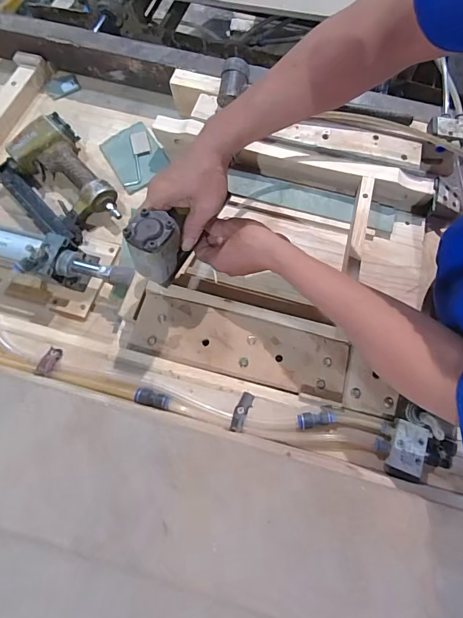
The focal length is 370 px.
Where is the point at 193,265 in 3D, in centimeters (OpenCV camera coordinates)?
(-5.7, -7.7, 59.9)

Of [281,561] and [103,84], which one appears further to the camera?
[103,84]

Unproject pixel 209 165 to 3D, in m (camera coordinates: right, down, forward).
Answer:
(-0.024, -0.165, 0.399)

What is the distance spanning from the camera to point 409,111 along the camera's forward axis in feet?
1.788

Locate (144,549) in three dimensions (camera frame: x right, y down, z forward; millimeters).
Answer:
(-71, 203, 390)

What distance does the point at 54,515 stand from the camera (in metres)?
0.405

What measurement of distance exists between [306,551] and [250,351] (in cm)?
21.2

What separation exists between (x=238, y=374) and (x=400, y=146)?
44.9cm

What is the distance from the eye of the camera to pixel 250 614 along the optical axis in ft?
1.212

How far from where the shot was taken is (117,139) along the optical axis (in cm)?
68.1

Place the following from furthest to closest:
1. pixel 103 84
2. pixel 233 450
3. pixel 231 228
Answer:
pixel 103 84, pixel 231 228, pixel 233 450

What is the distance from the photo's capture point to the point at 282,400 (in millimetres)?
476

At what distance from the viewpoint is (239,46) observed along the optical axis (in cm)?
69.5

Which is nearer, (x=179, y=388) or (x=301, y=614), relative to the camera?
(x=301, y=614)

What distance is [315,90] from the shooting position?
349 mm

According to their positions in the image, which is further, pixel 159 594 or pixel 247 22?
pixel 247 22

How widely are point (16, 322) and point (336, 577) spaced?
45.7 centimetres

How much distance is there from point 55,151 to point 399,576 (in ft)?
2.410

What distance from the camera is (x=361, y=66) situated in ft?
1.068

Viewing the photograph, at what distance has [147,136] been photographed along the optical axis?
67.4 centimetres

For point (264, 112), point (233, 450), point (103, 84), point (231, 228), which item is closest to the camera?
point (264, 112)

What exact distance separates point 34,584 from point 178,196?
1.207ft

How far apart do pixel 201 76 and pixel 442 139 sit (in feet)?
1.422
